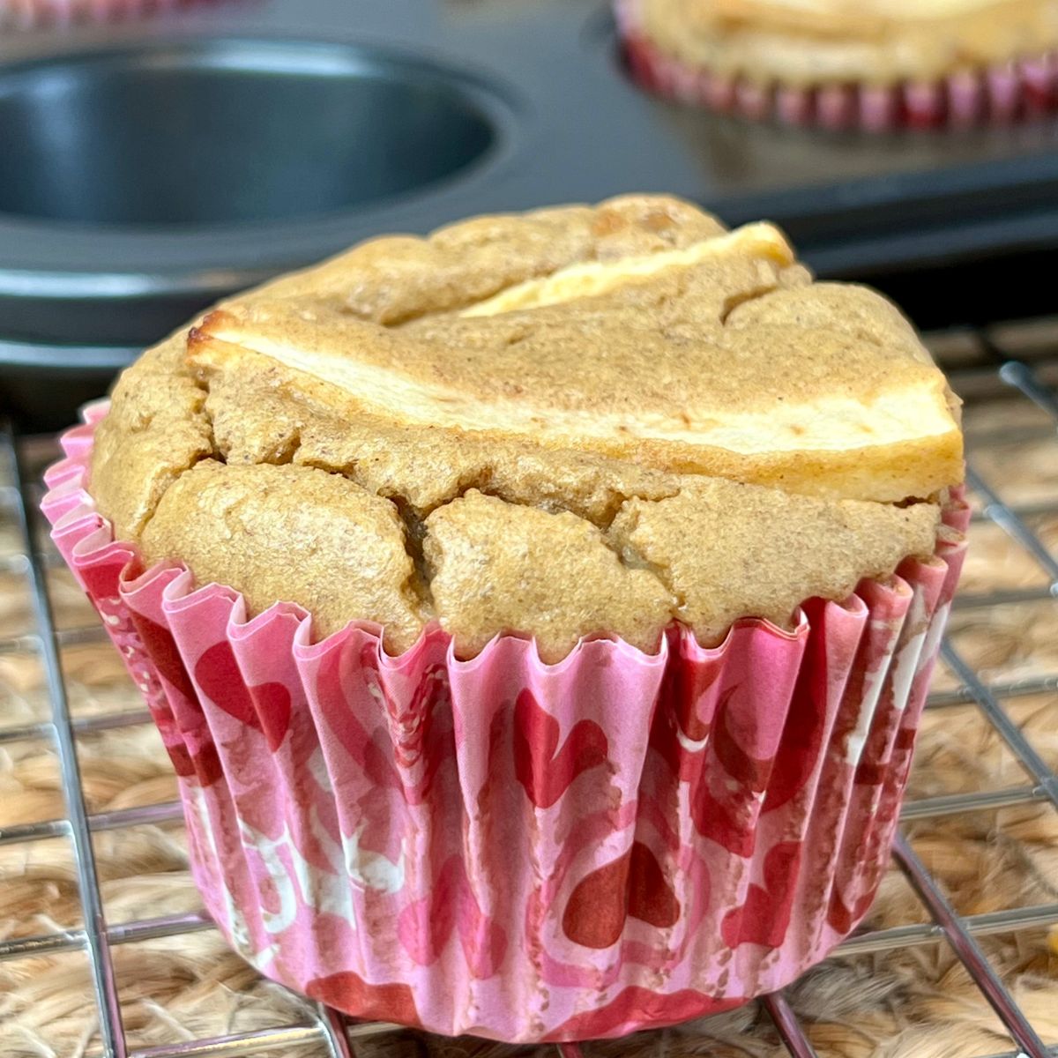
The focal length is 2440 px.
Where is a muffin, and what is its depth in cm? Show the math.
Pixel: (532, 609)
Endpoints: (107, 629), (951, 591)
Apparent size = sqrt((951 - 107)^2 + (629 - 591)^2) = 845 px
True size ≈ 6.6 cm
Distance from the camera = focal length * true size / apparent size = 2440 * 6.6 / 845 = 19.1 cm
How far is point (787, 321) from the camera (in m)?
0.20
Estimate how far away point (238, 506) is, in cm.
18.4
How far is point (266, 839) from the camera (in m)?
0.20
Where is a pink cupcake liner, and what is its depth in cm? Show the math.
Pixel: (525, 793)
Endpoints: (175, 761), (893, 830)
Apparent size = sqrt((893 - 175)^2 + (830 - 761)^2) = 721 px
True size ≈ 5.6 cm
Distance from the camera = focal length * true size / apparent size = 2440 * 5.6 / 721 = 19.0 cm
